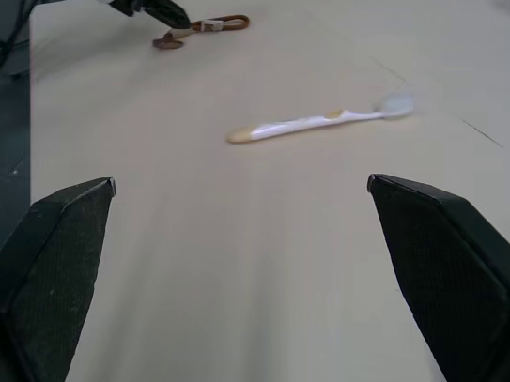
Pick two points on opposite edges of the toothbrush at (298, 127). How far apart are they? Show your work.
Real span: about 18.0 cm
Endpoints: (232, 143), (412, 102)
Apparent span = sqrt((412 - 232)^2 + (143 - 102)^2) = 185 px
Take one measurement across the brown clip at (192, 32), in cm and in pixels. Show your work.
Real span: about 13.8 cm
Endpoints: (153, 44), (247, 17)
Apparent span = sqrt((247 - 153)^2 + (44 - 17)^2) = 98 px
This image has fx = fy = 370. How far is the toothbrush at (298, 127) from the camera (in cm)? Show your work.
Depth = focal length * real span / apparent span = 370 * 18.0 / 185 = 36.0 cm
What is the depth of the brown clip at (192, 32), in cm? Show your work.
Depth = focal length * real span / apparent span = 370 * 13.8 / 98 = 52.1 cm
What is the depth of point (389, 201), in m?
0.092
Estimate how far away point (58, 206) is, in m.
0.074
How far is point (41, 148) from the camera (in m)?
0.361
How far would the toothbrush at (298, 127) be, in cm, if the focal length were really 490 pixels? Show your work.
Depth = focal length * real span / apparent span = 490 * 18.0 / 185 = 47.7 cm
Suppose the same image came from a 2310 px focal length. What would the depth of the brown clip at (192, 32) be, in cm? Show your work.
Depth = focal length * real span / apparent span = 2310 * 13.8 / 98 = 325.3 cm
